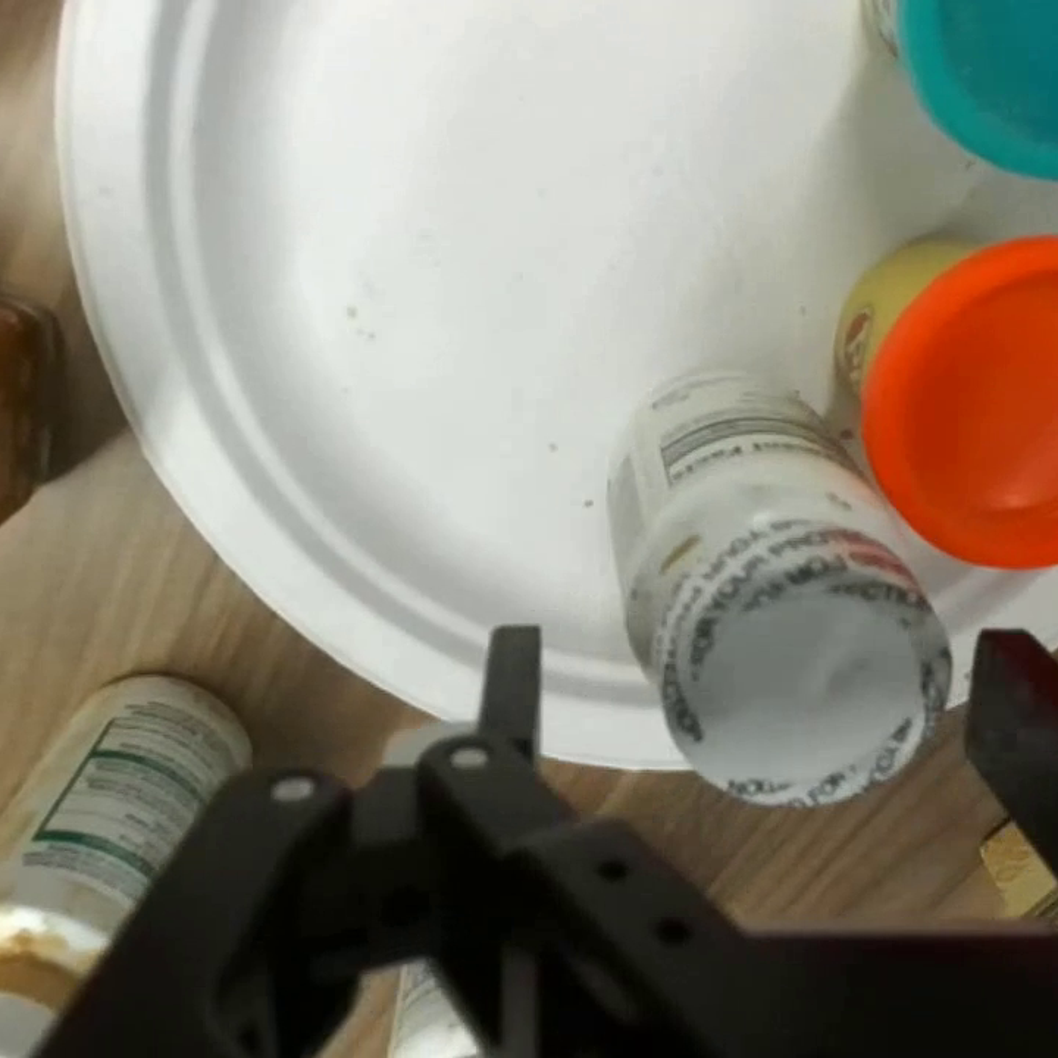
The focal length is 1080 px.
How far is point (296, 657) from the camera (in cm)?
24.1
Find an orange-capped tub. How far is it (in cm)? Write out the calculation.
Location: (1036, 404)
Edge pixels: (1022, 238), (1033, 568)
Apparent size = √((1033 - 1022)² + (568 - 238)²) = 330 px
True size ≈ 5.0 cm
Distance = focal length × true size / apparent size = 1080 × 5.0 / 330 = 16.4 cm
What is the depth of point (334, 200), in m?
0.20
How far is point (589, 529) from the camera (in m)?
0.23
